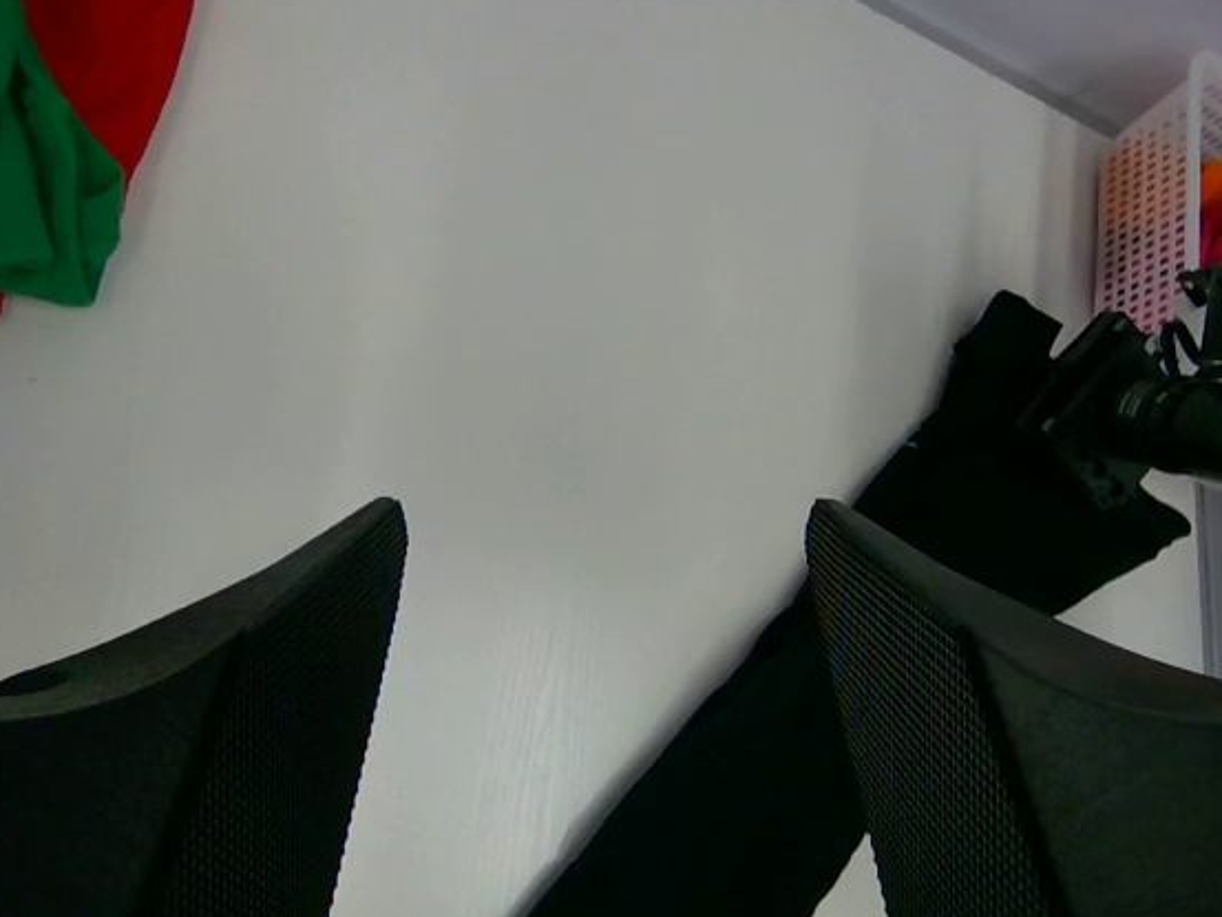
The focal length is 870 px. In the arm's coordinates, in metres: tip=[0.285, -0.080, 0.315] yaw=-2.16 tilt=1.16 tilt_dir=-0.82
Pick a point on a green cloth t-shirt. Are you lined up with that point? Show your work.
Green cloth t-shirt: pixel (18, 193)
Where the gripper would land if it went straight down: (313, 583)
Offset right in the picture ≈ -0.130 m
Offset up in the picture ≈ 0.145 m
Picture right, in the arm's axes = (cos(yaw), sin(yaw)) = (cos(-2.16), sin(-2.16)) = (-0.556, -0.831)
Picture up, in the arm's axes = (-sin(yaw), cos(yaw)) = (0.831, -0.556)
Move = offset right × picture right + offset up × picture up = -0.130 × (-0.556, -0.831) + 0.145 × (0.831, -0.556) = (0.193, 0.027) m
New position = tip + move = (0.285, -0.080) + (0.193, 0.027) = (0.478, -0.053) m
Distance to move = √(0.193² + 0.027²) = 0.195 m
Lined up (within 0.02 m)? 0.195 ≥ 0.02, so no
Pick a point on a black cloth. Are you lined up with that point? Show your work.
Black cloth: pixel (721, 849)
Where the gripper would land if it went straight down: (313, 583)
Offset right in the picture ≈ 0.223 m
Offset up in the picture ≈ -0.141 m
Picture right, in the arm's axes = (cos(yaw), sin(yaw)) = (cos(-2.16), sin(-2.16)) = (-0.556, -0.831)
Picture up, in the arm's axes = (-sin(yaw), cos(yaw)) = (0.831, -0.556)
Move = offset right × picture right + offset up × picture up = 0.223 × (-0.556, -0.831) + (-0.141) × (0.831, -0.556) = (-0.241, -0.107) m
New position = tip + move = (0.285, -0.080) + (-0.241, -0.107) = (0.044, -0.187) m
Distance to move = √((-0.241)² + (-0.107)²) = 0.264 m
Lined up (within 0.02 m)? 0.264 ≥ 0.02, so no
